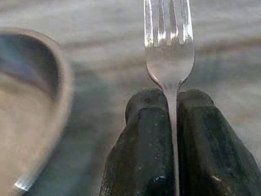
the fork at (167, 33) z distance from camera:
13.4 cm
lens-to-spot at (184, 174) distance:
7.0 cm
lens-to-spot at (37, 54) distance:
15.0 cm
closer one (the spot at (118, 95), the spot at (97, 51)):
the spot at (118, 95)
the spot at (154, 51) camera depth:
12.9 cm
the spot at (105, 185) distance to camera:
6.3 cm
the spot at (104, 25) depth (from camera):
20.8 cm
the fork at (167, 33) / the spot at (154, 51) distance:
1.3 cm
